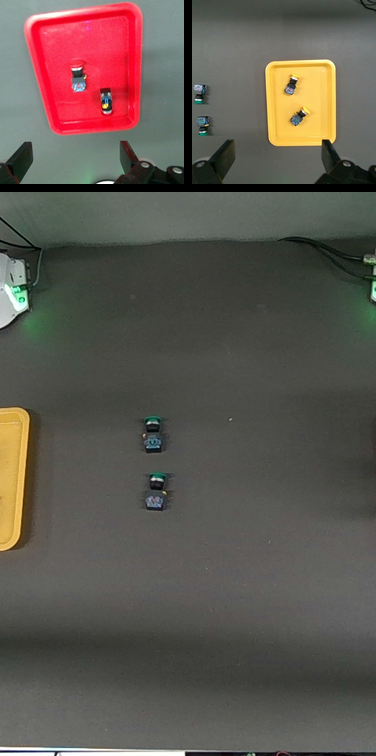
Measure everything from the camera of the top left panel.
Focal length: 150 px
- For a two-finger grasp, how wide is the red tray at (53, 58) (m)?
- Looks like 0.268 m.
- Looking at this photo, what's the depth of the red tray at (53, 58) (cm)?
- The red tray at (53, 58) sits about 38.9 cm away.
